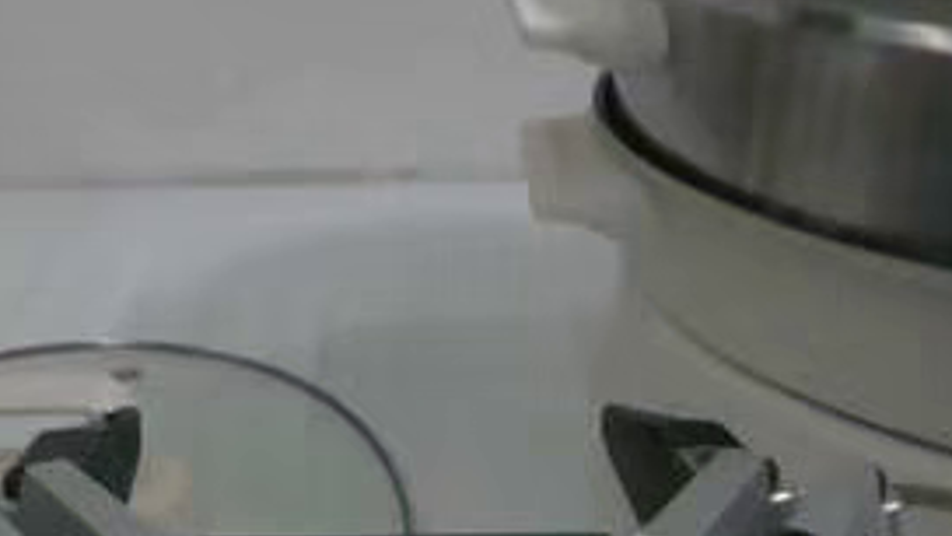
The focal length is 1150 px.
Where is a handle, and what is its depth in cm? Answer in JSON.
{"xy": [579, 5], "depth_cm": 37.1}
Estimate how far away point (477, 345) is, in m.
0.56
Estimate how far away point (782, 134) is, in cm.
31.8
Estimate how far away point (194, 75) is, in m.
0.74
